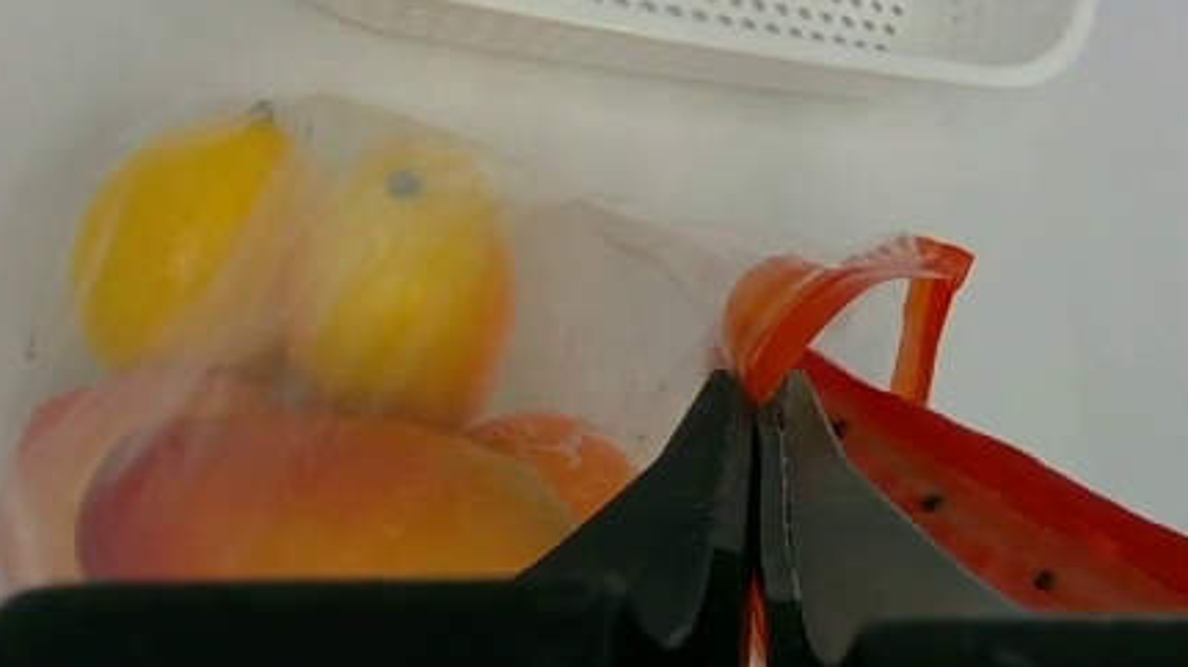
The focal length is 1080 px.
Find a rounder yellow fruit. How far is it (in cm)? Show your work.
Location: (180, 243)
Edges: (77, 239), (287, 234)
Span in pixels = √((287 - 77)² + (239 - 234)²) = 210 px
Physical span ≈ 5.5 cm
Distance = focal length × physical span / span in pixels = 1080 × 5.5 / 210 = 28.3 cm
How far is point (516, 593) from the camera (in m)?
0.035
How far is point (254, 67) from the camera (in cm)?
35.9
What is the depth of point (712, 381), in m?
0.140
